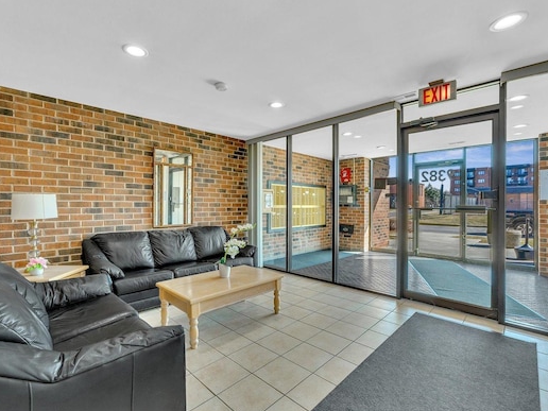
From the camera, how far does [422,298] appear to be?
351cm

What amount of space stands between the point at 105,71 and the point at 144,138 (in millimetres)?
1520

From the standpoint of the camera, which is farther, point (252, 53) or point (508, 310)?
point (508, 310)

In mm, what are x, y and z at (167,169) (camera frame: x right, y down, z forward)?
(-1657, -556, 4359)

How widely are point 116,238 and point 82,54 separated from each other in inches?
83.1

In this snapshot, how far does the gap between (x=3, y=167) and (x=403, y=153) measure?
4.58m

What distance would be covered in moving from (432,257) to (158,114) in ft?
14.2

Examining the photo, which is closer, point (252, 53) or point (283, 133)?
point (252, 53)

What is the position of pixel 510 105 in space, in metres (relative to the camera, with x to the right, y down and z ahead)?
(2.85, -1.21, 3.53)

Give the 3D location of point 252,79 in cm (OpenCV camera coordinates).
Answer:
(-22, -127, 288)

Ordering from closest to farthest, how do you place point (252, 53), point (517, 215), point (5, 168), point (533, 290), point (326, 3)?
point (326, 3) < point (252, 53) < point (5, 168) < point (533, 290) < point (517, 215)

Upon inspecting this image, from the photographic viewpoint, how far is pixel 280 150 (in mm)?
5922

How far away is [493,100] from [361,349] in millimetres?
3069

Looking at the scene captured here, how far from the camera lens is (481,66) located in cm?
264

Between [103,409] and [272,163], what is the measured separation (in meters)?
5.00

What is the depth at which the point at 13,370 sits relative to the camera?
101 cm

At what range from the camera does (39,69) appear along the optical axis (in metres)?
2.60

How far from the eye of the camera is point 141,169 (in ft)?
13.4

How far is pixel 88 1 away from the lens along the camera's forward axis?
175 centimetres

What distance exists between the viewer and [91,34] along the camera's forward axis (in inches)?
81.8

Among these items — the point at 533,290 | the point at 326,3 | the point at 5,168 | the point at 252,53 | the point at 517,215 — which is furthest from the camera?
the point at 517,215

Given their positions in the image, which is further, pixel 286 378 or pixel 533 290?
pixel 533 290

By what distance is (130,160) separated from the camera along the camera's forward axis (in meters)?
3.97
